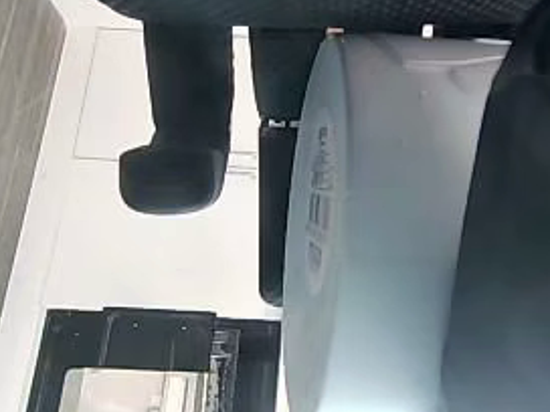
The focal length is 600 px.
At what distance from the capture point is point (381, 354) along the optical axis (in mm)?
75

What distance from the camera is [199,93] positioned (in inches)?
5.42

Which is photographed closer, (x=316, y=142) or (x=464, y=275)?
(x=464, y=275)

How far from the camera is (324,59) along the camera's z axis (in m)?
0.098

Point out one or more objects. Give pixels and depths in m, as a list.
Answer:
- cup (371, 241): 0.074 m

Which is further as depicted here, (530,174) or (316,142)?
(316,142)

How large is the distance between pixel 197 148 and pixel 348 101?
0.069 meters

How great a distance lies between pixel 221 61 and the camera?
0.443ft

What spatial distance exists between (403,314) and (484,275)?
0.045 feet

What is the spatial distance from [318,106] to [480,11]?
0.107 ft

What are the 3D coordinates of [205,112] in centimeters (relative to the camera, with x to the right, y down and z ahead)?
(-1.6, -2.2, 14.1)

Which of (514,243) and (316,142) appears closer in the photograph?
(514,243)

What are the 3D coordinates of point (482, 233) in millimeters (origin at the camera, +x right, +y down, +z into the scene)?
(23, 3, 65)

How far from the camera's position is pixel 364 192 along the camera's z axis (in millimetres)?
75

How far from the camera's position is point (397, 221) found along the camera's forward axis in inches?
2.92

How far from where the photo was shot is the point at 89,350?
1258 mm

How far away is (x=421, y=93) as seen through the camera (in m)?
0.080

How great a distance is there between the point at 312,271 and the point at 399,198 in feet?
0.088
